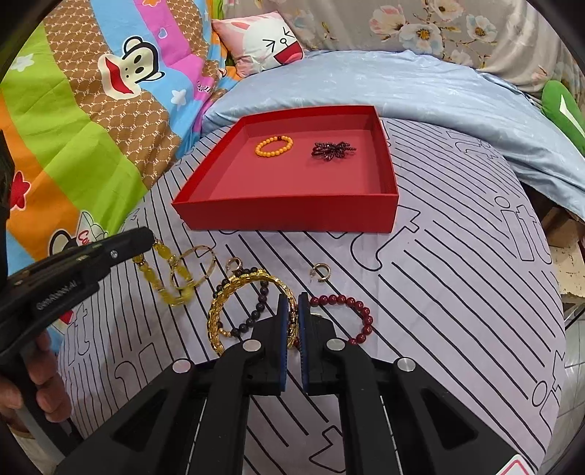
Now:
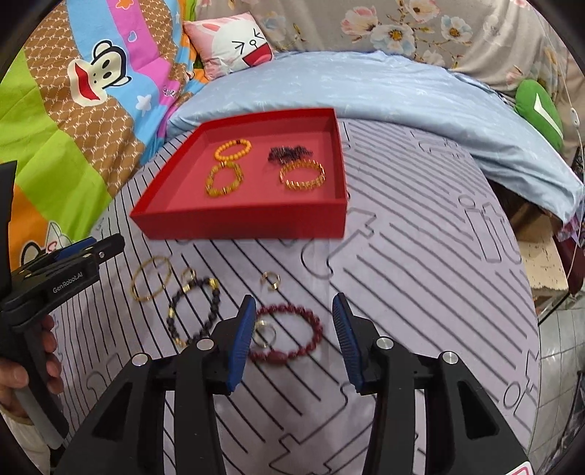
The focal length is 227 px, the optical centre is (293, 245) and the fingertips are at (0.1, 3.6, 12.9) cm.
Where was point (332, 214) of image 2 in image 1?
[382, 207]
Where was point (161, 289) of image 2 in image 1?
[204, 278]
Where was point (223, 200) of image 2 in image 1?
[268, 190]
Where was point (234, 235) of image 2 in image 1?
[280, 227]
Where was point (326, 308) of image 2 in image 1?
[375, 300]
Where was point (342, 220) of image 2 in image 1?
[392, 213]
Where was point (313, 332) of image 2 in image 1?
[362, 324]
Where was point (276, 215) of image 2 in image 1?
[328, 206]
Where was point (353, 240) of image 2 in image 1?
[400, 235]
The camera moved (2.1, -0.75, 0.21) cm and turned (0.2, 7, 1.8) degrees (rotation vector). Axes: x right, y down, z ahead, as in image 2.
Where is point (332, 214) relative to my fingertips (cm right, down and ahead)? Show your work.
In image 1: (382, 207)
Lens distortion: too large to triangulate
Depth ≈ 19.1 cm
Right of the camera = (x - centre x) · depth / focal length = (332 - 293) · 19.1 / 227 = 3.3 cm
Down from the camera = (y - centre y) · depth / focal length = (214 - 245) · 19.1 / 227 = -2.6 cm
Offset = (right, down, depth) - fingertips = (3.3, -2.6, 19.1) - (0.1, 3.6, 12.9) = (3.2, -6.2, 6.2) cm
Is that point where the fingertips would close? no
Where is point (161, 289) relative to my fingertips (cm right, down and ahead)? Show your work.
In image 1: (204, 278)
Lens distortion: too large to triangulate
Depth ≈ 21.4 cm
Right of the camera ≈ -14.3 cm
Down from the camera ≈ 4.7 cm
Offset = (right, down, depth) - fingertips = (-14.3, 4.7, 21.4) - (0.1, 3.6, 12.9) = (-14.4, 1.1, 8.5) cm
Is that point where the fingertips would close? no
